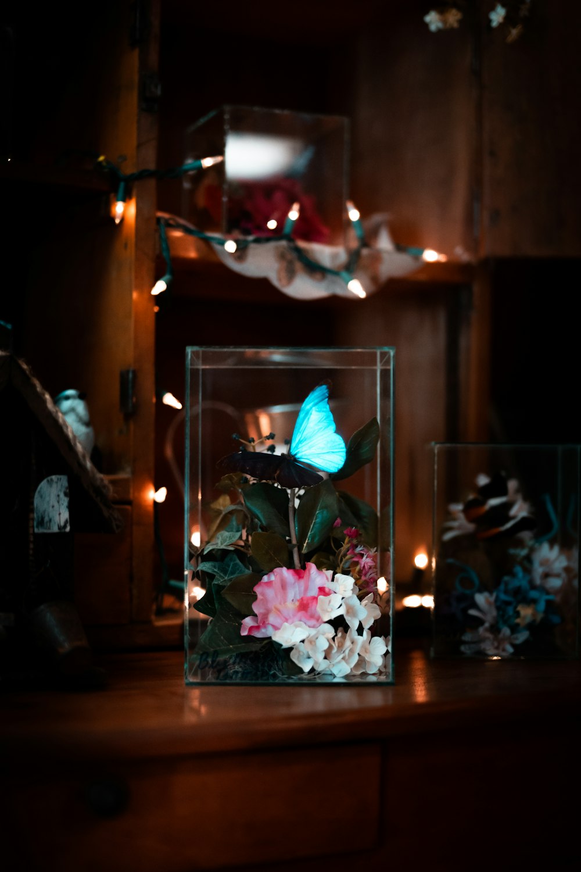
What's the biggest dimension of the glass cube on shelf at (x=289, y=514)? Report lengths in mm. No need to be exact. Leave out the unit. 210
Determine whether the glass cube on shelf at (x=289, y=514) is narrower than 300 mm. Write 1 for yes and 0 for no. 1
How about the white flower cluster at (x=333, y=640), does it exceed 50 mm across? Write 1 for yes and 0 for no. 1
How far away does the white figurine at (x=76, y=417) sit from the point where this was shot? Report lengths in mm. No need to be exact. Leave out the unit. 922
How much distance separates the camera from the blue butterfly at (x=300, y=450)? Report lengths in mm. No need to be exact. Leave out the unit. 834
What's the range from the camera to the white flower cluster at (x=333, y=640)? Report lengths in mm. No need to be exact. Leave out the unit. 834
